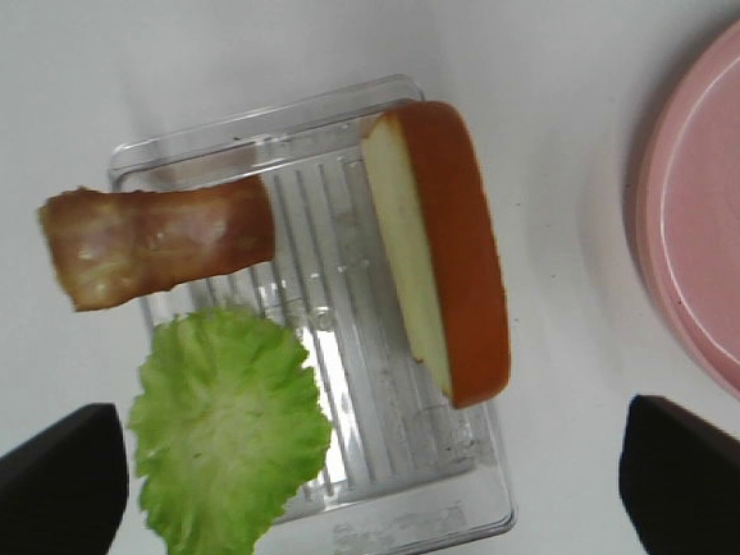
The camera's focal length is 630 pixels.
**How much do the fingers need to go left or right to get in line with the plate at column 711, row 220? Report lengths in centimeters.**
right 16.4

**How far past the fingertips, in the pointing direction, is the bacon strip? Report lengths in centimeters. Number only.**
13.5

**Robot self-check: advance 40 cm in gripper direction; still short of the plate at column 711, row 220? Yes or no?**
No.

